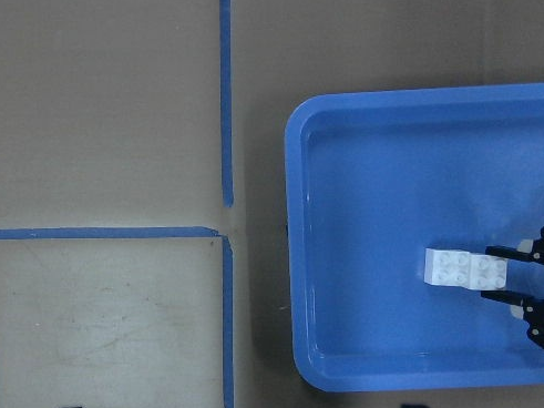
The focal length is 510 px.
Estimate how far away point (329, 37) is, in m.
0.477
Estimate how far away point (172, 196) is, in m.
0.492
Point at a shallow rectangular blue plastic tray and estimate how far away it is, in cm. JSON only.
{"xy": [397, 174], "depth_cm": 48.1}
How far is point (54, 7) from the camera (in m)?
0.484
